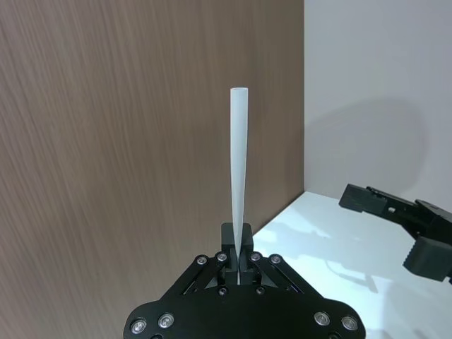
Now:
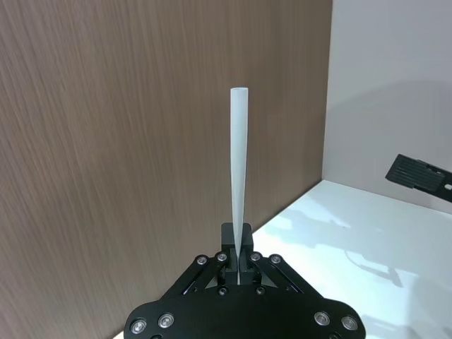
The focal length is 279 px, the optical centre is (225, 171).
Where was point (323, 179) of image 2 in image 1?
[306, 190]
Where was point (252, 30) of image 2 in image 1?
[228, 59]
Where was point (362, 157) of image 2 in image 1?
[340, 169]
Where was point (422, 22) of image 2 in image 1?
[384, 46]
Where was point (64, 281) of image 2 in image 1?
[58, 306]
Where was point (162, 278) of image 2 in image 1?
[152, 297]
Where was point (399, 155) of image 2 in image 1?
[348, 185]
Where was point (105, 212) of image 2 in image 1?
[96, 238]
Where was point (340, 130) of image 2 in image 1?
[318, 144]
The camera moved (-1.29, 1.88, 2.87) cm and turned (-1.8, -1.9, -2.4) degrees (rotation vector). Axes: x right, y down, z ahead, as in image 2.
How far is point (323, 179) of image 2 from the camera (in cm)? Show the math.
Match in image 1: (306, 190)
Lens distortion: small
Corrected for the turn = (306, 190) rotated by (1.8, 1.9, 2.4) degrees = (315, 185)
Shift in x = 315 − 323 = -8 px, too small to triangulate
Depth by eye ≈ 74.7 cm
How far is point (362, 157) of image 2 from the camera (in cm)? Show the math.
Match in image 1: (340, 169)
Lens distortion: small
Corrected for the turn = (340, 169) rotated by (1.8, 1.9, 2.4) degrees = (351, 165)
Shift in x = 351 − 362 = -11 px
Pixels from centre = 351 − 225 = 126 px
Depth = (focal length × move right − pixels from centre × move ahead) / shift = (279 × (-1.29) − 126 × 2.87) / (-11) = (-359.91 − 361.62) / (-11) = -721.53 / (-11) = 65.6 cm
